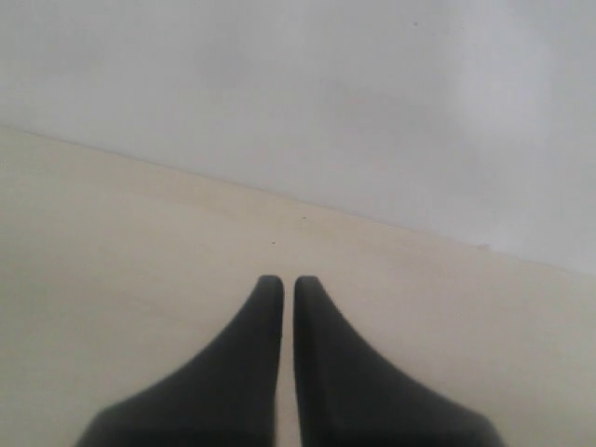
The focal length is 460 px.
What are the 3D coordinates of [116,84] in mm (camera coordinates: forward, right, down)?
(617, -240, -159)

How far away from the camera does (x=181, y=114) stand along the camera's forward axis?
25.01 inches

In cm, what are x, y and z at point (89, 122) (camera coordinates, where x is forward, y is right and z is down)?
(64.4, -28.8, -11.2)

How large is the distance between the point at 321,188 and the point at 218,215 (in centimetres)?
17.1

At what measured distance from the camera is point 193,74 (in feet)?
2.000

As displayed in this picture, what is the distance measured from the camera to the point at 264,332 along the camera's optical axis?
0.085 metres

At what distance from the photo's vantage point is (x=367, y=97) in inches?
24.42

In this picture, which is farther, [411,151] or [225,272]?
[411,151]

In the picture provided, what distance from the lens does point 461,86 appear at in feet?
2.005

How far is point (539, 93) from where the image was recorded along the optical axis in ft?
2.015

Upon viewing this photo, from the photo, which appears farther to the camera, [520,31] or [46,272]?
[520,31]

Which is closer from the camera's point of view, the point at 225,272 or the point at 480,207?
the point at 225,272

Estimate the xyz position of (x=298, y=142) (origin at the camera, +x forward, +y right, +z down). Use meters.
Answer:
(0.653, 0.003, -0.086)

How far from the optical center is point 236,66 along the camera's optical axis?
0.603 m

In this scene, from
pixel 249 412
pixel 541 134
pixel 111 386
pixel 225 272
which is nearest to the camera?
pixel 249 412

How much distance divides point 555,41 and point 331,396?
2.135ft

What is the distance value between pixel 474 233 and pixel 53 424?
612 mm

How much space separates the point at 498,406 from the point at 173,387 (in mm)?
460

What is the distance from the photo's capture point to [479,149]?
65.4cm

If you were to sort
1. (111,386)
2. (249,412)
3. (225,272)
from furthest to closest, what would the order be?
(225,272), (111,386), (249,412)

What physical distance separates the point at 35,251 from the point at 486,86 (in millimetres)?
566

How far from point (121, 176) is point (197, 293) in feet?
0.819

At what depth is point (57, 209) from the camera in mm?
516
